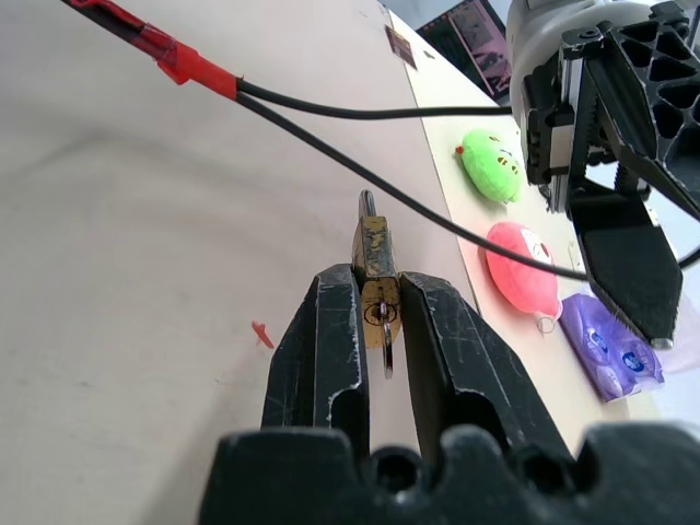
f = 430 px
what depth is the brass padlock at pixel (380,269) at
A: 10.4 centimeters
B: 6.6 centimeters
=> A
what depth is the point at (117,147) at
A: 19.5 centimeters
B: 5.7 centimeters
C: 10.6 centimeters
=> A
what depth is the point at (77,124) at
A: 41.4 centimeters
B: 18.7 centimeters
C: 61.8 centimeters
D: 27.8 centimeters
=> B
what depth is the point at (517,324) at
A: 40.1 centimeters
B: 73.6 centimeters
=> A
